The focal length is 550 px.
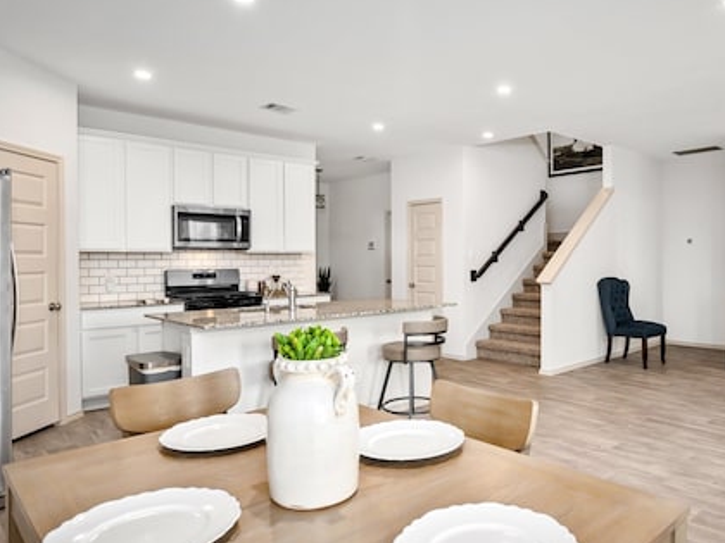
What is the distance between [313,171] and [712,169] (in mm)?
5615

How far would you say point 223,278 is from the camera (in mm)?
6539

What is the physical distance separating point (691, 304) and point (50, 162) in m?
7.96

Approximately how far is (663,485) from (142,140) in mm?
5398

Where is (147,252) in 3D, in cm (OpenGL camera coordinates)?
(-217, 19, -601)

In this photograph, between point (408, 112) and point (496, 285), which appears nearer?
point (408, 112)

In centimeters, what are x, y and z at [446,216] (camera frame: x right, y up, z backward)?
(117, 75, -742)

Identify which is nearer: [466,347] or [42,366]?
[42,366]

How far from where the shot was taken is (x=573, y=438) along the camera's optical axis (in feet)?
12.6

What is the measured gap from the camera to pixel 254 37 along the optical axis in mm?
3909

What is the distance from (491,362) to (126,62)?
5.02 metres

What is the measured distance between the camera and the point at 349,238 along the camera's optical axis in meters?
10.1

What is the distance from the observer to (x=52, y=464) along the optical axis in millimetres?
1497

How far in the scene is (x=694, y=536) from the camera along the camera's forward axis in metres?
2.39

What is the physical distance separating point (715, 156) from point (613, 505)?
795 cm

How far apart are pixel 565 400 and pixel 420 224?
11.9ft

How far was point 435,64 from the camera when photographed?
4.29 metres

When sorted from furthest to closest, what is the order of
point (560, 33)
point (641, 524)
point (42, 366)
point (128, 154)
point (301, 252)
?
point (301, 252) → point (128, 154) → point (42, 366) → point (560, 33) → point (641, 524)

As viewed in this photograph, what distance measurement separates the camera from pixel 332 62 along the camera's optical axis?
4359mm

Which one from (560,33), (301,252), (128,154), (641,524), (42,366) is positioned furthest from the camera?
(301,252)

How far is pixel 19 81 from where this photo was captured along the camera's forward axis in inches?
178

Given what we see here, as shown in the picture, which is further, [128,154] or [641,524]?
[128,154]

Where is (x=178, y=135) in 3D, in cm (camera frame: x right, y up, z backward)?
(-196, 148, -636)
